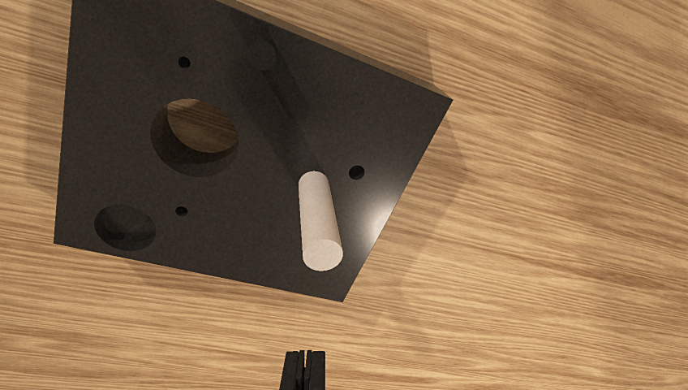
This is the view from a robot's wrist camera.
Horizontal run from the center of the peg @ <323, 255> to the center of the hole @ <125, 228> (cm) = 10
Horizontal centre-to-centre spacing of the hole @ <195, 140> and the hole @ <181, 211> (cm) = 4
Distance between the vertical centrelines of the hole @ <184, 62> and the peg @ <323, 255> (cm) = 8
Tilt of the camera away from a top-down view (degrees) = 32
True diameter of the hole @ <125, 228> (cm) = 3
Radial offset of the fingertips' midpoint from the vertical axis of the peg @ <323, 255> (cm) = 3
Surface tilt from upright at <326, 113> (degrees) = 90
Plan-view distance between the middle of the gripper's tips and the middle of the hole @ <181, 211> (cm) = 6
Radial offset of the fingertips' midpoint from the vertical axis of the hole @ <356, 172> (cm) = 5
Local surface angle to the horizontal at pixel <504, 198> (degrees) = 0
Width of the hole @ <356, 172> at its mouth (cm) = 1
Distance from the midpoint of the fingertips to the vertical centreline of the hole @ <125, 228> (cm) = 9
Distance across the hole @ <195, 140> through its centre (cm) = 4
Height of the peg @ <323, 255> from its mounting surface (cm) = 6
